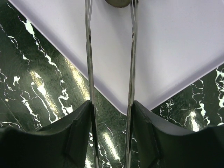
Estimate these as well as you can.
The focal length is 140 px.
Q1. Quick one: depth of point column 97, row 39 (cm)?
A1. 20.6 centimeters

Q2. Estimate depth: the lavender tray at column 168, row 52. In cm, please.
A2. 20.8 centimeters

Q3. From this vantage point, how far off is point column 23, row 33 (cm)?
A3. 21.2 centimeters

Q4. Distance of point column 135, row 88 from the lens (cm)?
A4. 23.6 centimeters

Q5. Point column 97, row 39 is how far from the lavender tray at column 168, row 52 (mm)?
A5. 109 millimeters

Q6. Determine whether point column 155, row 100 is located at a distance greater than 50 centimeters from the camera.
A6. no

